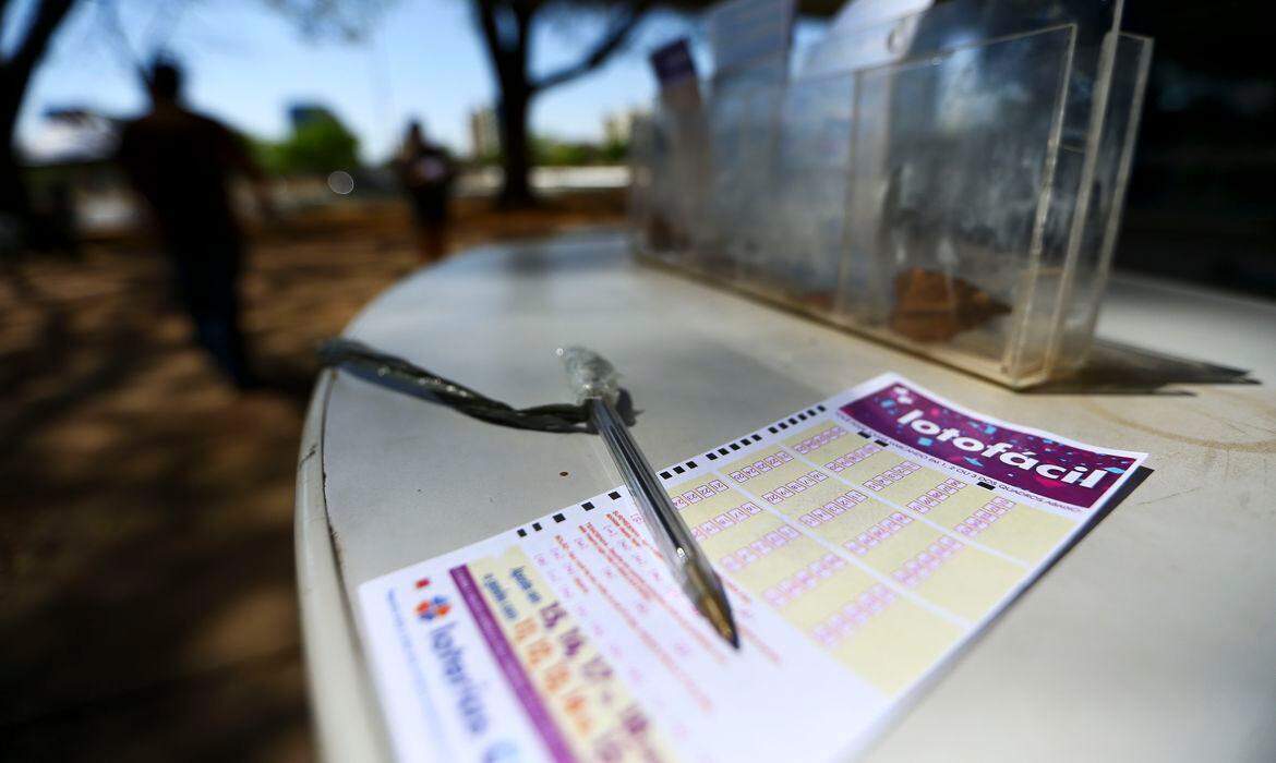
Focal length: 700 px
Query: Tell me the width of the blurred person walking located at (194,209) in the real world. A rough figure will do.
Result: 0.5 m
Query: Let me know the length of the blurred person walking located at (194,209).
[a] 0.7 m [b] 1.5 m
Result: b
